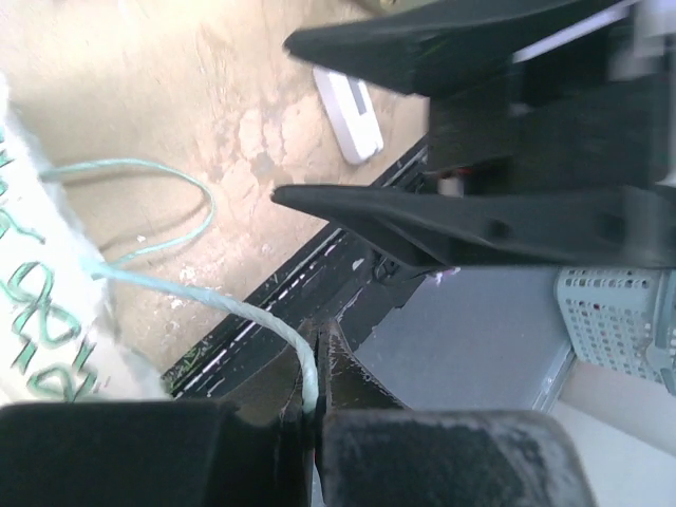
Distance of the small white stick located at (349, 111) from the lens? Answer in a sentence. Measured from the camera, the small white stick located at (349, 111) is 39.9 cm away.
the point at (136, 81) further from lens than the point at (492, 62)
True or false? True
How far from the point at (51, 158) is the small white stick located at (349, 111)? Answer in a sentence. The 3D distance between the small white stick located at (349, 111) and the point at (51, 158) comes to 25.0 cm.
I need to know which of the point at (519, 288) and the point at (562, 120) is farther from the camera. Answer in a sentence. Between the point at (562, 120) and the point at (519, 288), the one that lies farther from the camera is the point at (519, 288).
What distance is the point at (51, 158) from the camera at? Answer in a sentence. The point at (51, 158) lies at roughly 27.3 cm from the camera.
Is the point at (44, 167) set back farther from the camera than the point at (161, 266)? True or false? False
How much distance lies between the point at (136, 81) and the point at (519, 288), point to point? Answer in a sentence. From the point at (136, 81) to the point at (519, 288) it is 60.9 cm.
